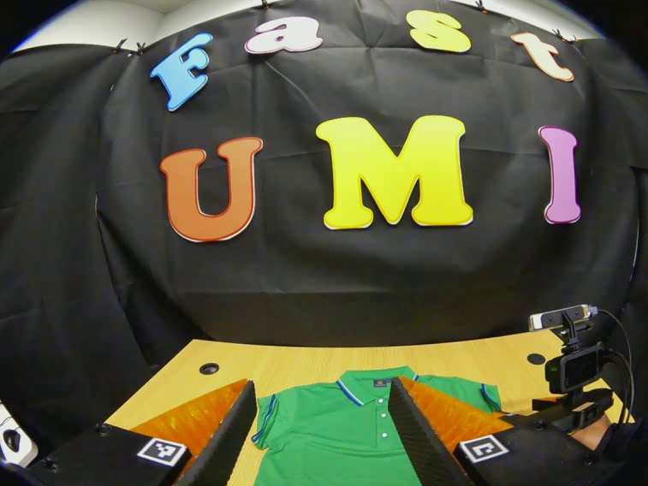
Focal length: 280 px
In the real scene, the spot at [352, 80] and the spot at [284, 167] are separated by 30.9 cm, point to point.
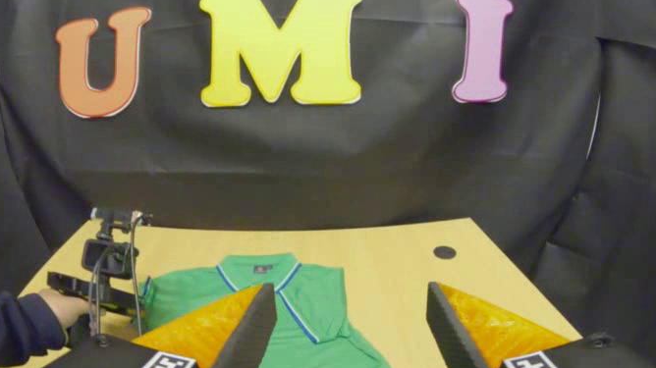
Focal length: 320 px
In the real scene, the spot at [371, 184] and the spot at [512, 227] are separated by 47.8 cm, point to point.
